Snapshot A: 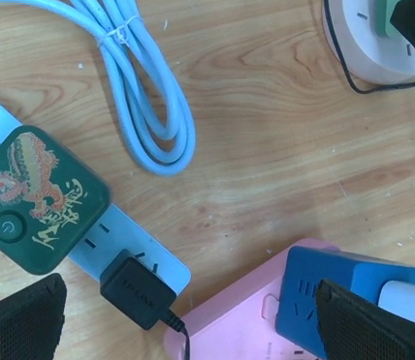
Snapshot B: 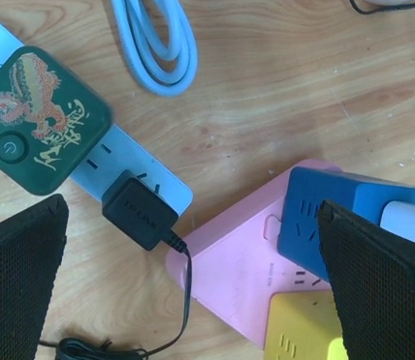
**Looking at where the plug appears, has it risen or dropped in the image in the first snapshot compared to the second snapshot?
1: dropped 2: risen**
1

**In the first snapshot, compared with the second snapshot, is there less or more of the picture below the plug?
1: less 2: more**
1

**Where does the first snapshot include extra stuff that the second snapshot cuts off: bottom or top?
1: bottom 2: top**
2

